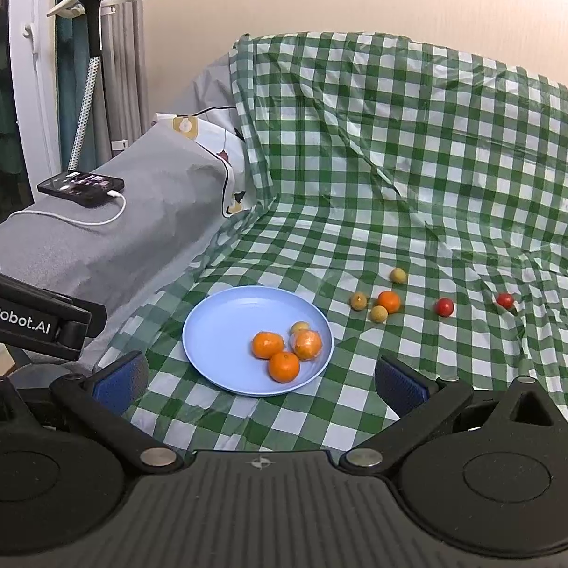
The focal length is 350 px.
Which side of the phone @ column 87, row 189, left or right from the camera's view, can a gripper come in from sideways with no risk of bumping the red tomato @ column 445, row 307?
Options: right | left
left
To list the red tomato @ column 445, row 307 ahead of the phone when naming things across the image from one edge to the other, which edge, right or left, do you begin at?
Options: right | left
right
